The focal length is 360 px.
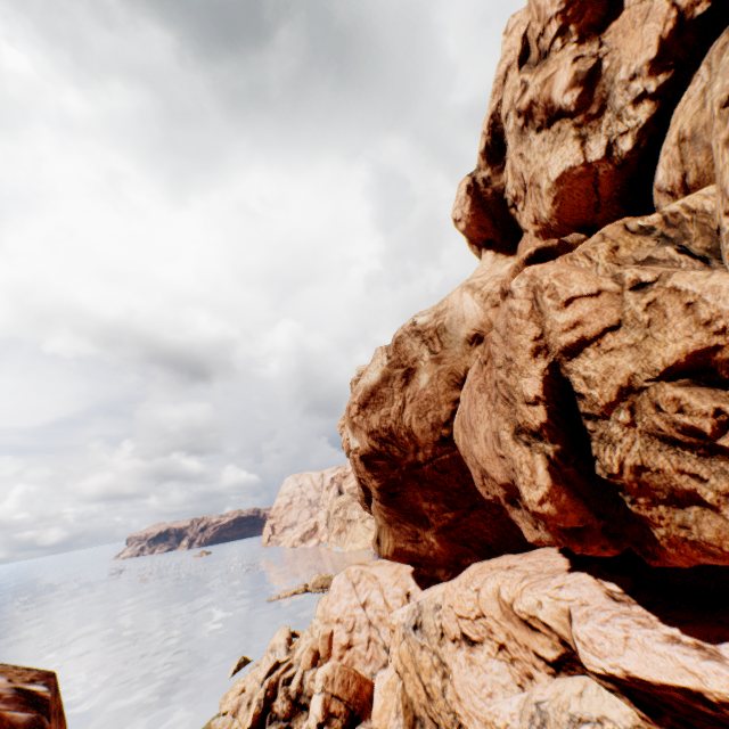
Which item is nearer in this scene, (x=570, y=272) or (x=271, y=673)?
(x=570, y=272)

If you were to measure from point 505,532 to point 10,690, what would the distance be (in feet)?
67.7

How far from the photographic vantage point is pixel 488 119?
18.2 metres

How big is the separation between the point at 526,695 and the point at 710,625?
26.2ft

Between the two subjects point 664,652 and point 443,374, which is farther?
point 443,374

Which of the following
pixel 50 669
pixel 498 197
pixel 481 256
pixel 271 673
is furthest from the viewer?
pixel 50 669

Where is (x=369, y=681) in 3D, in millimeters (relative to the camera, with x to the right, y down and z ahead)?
(356, 22057, 25344)

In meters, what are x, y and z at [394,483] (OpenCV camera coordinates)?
(1.83, 7.21, 22.08)

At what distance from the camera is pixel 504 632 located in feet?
50.4

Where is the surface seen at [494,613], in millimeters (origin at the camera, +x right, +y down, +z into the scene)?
(5644, 10770, 15773)

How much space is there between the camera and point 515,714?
13688 mm

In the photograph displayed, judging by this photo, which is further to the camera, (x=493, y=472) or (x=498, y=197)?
(x=498, y=197)

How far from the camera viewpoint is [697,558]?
29.0ft

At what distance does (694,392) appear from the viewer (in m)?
6.72

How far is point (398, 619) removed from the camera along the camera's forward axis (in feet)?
81.3

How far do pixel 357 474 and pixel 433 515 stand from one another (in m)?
5.68

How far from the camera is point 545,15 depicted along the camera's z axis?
11812 millimetres

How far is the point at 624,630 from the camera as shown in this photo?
33.1 ft

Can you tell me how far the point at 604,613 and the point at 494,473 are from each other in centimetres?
489

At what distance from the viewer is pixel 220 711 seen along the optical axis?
34.0 meters

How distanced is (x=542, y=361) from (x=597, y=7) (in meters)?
11.1

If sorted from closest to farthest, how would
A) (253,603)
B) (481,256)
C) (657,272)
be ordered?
(657,272) < (481,256) < (253,603)

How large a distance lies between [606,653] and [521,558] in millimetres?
7879
